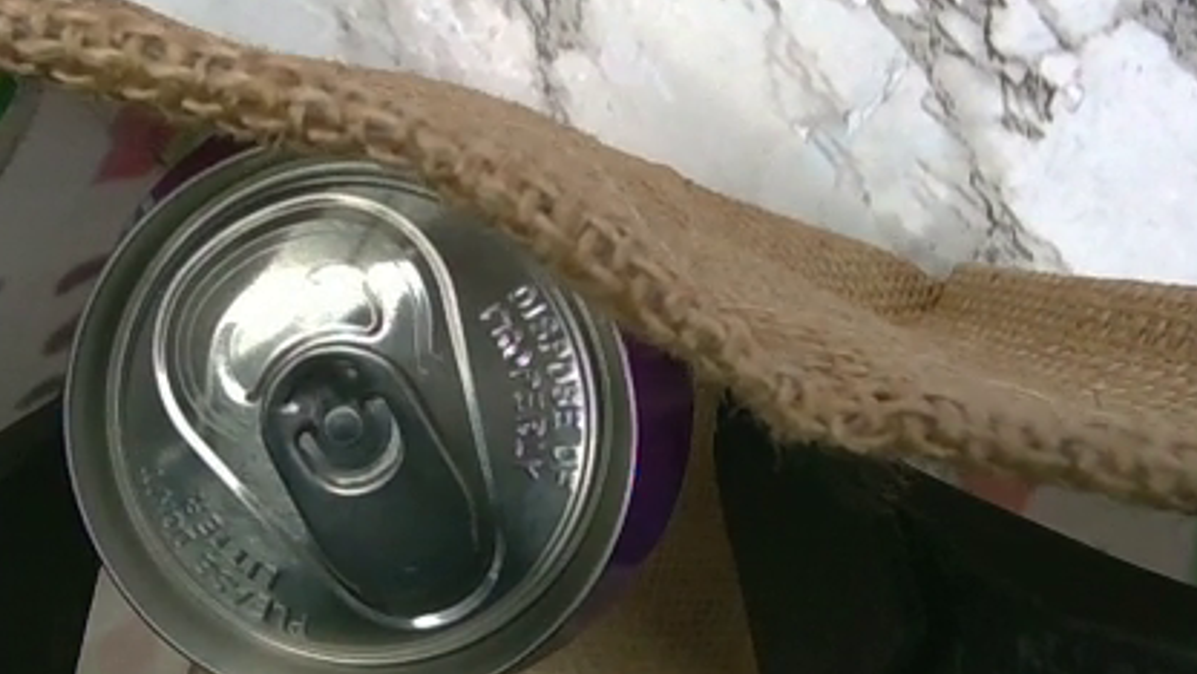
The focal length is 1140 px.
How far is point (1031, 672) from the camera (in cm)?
7.2
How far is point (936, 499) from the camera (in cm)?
10.2
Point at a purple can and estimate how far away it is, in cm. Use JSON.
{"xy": [369, 462], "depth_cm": 10.3}
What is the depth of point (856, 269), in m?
0.202
